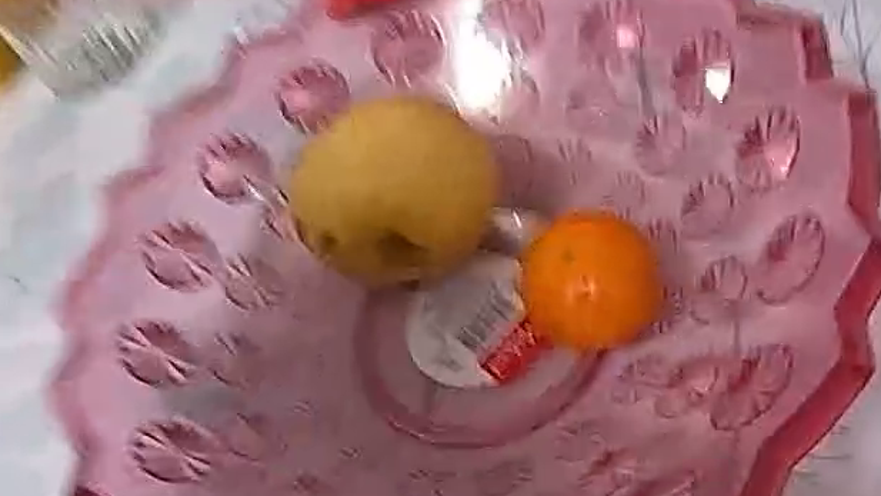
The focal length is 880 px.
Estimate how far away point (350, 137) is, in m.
0.278
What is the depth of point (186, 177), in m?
0.321
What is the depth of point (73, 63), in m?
0.452
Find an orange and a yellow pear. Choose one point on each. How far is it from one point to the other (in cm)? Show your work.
Orange: at (591, 280), depth ≈ 26.7 cm
Yellow pear: at (396, 187), depth ≈ 27.7 cm
Offset across the image ≈ 6.9 cm
Depth offset = 27.7 - 26.7 = 1.0 cm
Distance = sqrt(offset across the image^2 + depth offset^2) = sqrt(6.9^2 + 1.0^2) = 7.0 cm
